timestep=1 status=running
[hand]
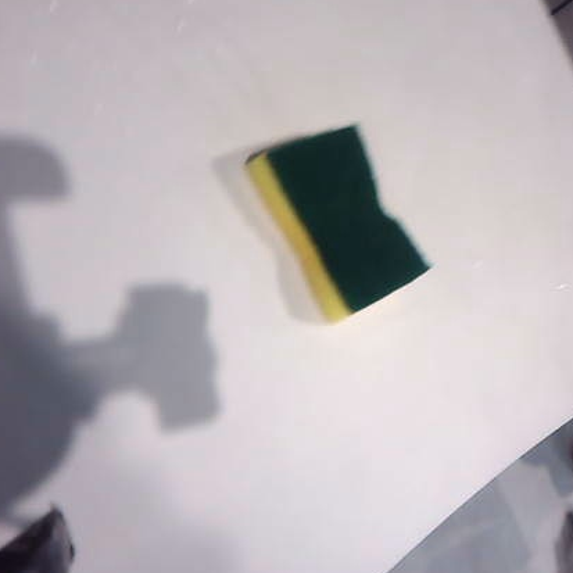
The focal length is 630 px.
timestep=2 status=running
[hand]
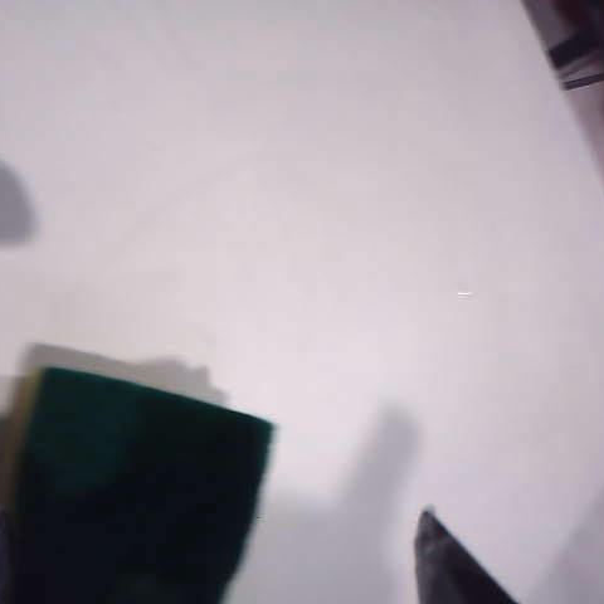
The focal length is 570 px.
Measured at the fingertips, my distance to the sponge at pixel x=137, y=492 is 5.3 cm.
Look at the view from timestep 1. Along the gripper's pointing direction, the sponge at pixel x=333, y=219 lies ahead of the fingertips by 27.0 cm.
